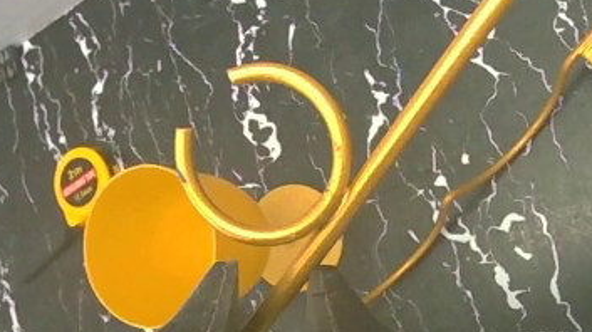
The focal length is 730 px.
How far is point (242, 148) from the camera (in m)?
0.537
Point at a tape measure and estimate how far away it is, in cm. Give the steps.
Position in the image: (83, 170)
Edges: (62, 209), (95, 150)
Span in pixels = √((95 - 62)² + (209 - 150)²) = 68 px
True span ≈ 5.6 cm
Distance = focal length × true span / span in pixels = 730 × 5.6 / 68 = 60.1 cm
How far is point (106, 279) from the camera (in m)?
0.386
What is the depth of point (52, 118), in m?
0.626
